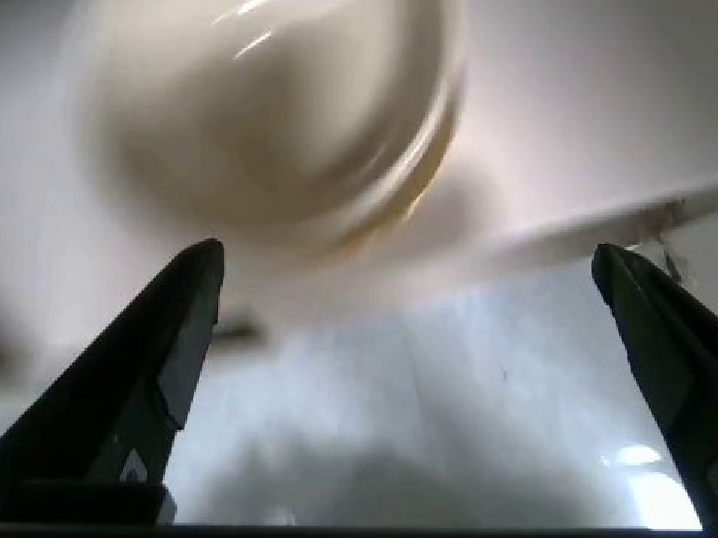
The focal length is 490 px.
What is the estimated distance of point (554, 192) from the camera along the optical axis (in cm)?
21.7

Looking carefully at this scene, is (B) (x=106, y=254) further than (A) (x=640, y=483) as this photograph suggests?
No

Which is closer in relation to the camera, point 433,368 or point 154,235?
point 154,235

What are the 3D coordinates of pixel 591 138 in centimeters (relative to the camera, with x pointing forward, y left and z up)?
(21.5, -10.5, 5.9)

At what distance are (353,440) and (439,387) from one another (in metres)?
0.135

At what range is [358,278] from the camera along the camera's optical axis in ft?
0.793

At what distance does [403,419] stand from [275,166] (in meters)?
0.474

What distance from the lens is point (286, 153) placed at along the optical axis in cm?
24.4

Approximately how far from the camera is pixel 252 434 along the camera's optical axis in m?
0.679

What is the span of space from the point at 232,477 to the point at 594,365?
505mm

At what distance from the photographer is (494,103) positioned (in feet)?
0.740

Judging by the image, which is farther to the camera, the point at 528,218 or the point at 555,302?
the point at 555,302

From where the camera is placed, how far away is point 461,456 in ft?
2.037

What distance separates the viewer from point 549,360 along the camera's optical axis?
60.0 centimetres

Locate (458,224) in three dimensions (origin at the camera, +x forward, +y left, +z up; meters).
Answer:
(0.227, -0.047, 0.021)

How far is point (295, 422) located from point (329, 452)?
0.061 m

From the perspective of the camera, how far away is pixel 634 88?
0.211m

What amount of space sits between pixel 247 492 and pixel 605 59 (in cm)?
67.2

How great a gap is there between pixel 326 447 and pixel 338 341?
5.67 inches

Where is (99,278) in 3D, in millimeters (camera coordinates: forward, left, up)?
(271, 142, -5)

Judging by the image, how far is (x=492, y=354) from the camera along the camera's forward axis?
2.020 ft
